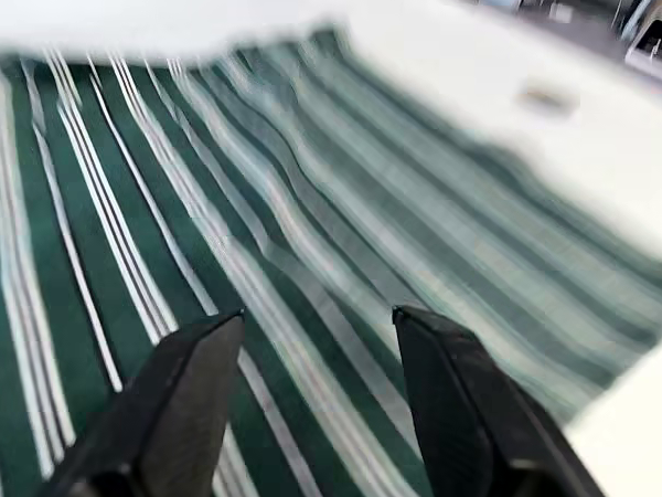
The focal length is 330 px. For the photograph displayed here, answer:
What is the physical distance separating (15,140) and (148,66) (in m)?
0.121

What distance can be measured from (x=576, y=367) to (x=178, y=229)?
221mm

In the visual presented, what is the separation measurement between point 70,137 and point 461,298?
0.857 ft

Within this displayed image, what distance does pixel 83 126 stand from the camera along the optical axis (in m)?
0.230

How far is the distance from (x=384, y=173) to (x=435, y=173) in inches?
1.52

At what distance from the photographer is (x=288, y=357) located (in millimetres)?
147

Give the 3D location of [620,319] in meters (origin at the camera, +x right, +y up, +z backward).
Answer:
(0.163, -0.040, -0.186)

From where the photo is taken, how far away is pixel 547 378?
160 millimetres

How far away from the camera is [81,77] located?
265 mm

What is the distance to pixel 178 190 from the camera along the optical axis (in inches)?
8.05

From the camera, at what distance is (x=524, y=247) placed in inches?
8.38

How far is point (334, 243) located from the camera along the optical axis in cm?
19.6

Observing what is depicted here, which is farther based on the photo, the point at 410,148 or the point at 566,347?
the point at 410,148

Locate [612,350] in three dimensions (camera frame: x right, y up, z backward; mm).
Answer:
(150, -54, -174)

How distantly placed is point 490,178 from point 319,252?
0.493ft

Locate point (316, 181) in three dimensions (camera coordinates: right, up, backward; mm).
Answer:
(-10, 44, -228)

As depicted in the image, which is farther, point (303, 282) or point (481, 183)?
point (481, 183)

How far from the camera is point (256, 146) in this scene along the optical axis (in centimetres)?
24.4

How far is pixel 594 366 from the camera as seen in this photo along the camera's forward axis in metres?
0.167

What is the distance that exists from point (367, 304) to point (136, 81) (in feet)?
0.835
